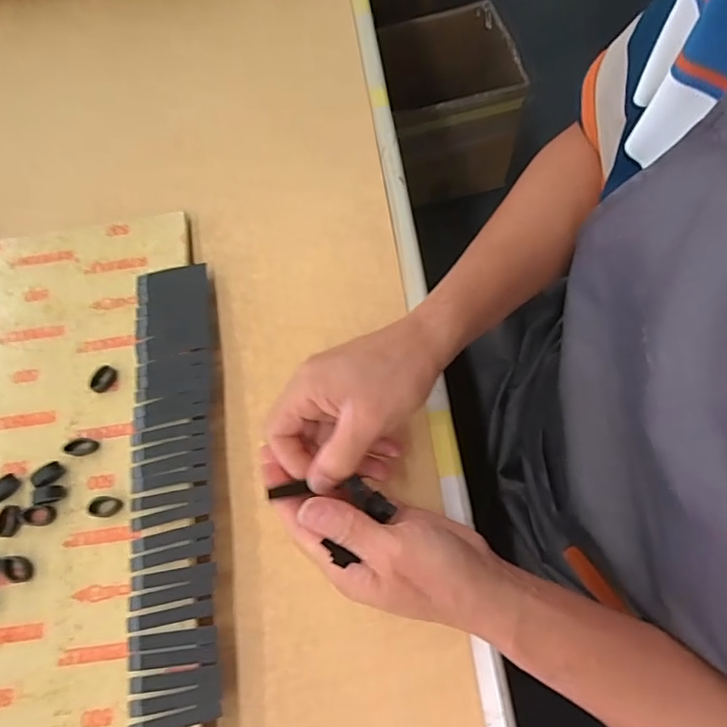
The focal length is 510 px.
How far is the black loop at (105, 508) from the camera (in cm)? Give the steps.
Endpoints: (87, 506), (123, 506)
True size ≈ 2.4 cm
Size in pixels = 123 − 87 = 36 px
Distance = focal length × true size ÷ size in pixels = 510 × 2.4 ÷ 36 = 34.0 cm
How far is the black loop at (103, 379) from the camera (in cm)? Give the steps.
Endpoints: (112, 366), (95, 392)
True size ≈ 2.4 cm
Size in pixels = √((112 − 95)² + (392 − 366)²) = 31 px
Distance = focal length × true size ÷ size in pixels = 510 × 2.4 ÷ 31 = 39.5 cm
